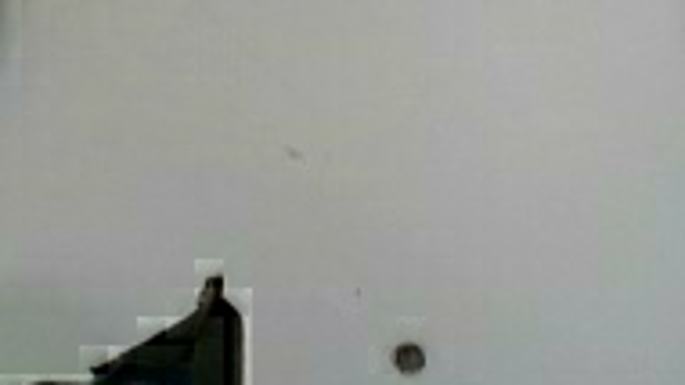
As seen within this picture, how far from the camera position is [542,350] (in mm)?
521

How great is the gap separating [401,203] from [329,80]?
6.5cm

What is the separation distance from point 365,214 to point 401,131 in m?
0.041

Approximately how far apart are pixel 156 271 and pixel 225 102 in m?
0.082

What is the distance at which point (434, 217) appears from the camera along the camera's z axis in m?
0.512

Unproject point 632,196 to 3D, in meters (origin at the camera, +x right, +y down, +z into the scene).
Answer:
(0.134, 0.001, 0.522)

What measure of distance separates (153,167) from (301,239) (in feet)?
0.244

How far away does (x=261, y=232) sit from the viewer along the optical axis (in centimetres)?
50.4

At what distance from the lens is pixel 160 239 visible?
1.637 ft

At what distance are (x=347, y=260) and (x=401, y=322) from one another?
0.038 m

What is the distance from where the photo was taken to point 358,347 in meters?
0.512

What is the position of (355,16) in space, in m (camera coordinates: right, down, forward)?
(0.006, -0.080, 0.500)

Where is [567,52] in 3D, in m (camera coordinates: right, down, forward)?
(0.103, -0.064, 0.512)

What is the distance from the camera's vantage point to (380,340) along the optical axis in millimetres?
513

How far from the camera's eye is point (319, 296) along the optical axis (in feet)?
1.670

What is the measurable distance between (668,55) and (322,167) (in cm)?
16.7

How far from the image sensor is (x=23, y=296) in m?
0.494

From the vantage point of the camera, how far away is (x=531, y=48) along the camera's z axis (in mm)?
510
